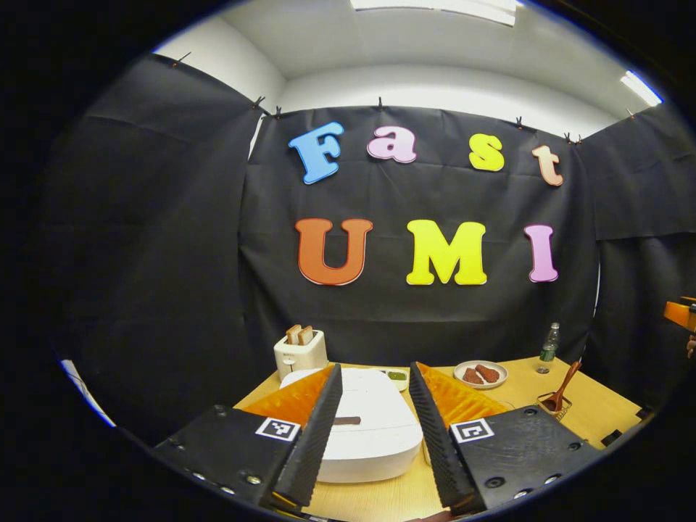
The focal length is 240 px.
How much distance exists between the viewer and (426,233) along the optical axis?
910 millimetres

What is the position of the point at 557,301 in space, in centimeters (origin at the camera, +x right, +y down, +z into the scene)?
(99.3, 22.1, 75.0)

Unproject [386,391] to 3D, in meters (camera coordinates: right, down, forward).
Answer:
(0.059, 0.269, 0.355)

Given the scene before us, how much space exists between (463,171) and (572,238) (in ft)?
2.272

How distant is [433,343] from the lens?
86.0 centimetres

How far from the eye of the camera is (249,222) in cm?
94.8

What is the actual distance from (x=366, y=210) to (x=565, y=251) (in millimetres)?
1006

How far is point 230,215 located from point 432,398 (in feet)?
3.259

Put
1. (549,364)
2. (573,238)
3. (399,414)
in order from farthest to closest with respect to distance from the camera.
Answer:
(573,238) > (549,364) > (399,414)

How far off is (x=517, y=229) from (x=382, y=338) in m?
0.815

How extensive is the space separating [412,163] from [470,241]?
46.3 cm

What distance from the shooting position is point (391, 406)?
11.83 inches

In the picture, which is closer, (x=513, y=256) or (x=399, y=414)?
(x=399, y=414)

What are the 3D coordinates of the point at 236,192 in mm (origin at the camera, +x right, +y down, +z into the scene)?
(-495, -332, 884)

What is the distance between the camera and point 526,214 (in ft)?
2.659

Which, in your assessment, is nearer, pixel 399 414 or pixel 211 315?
pixel 399 414

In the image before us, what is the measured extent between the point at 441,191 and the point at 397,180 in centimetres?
19.7

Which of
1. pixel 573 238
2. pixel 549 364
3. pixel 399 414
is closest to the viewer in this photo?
pixel 399 414

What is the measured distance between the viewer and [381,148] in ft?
3.034

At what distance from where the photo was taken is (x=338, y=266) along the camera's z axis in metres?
0.943

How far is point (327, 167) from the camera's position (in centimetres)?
96.0

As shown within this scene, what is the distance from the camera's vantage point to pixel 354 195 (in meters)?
0.948

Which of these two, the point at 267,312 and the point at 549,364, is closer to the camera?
the point at 549,364
